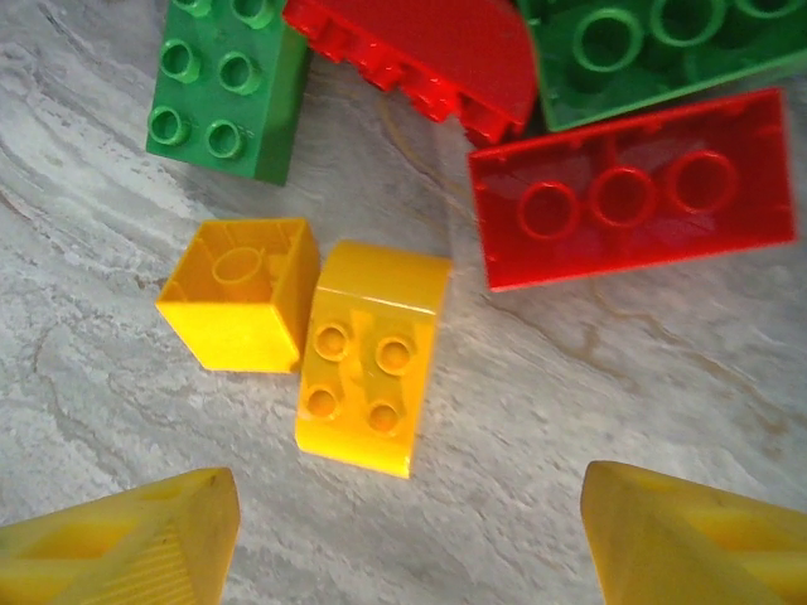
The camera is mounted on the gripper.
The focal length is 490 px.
To get the red lego at pixel [682, 183] farther from the gripper, should someone slide it left or right in the camera image?
=> right
If the camera image were mistakenly flipped horizontally, would the red lego at pixel [682, 183] appear to the left or right of the gripper?
=> left
When handing tools across in bottom-to-top image order, which of the green sloped brick at pixel [233, 63] or the yellow brick at pixel [376, 308] passes over first?
=> the yellow brick
If the green sloped brick at pixel [233, 63] tows the yellow brick at pixel [376, 308] behind it, which way is the pair heading in the image, right or left?
=> left
If the yellow brick at pixel [376, 308] were nudged slightly leftward in the image, would it get farther sideways from the green sloped brick at pixel [233, 63]?
=> no
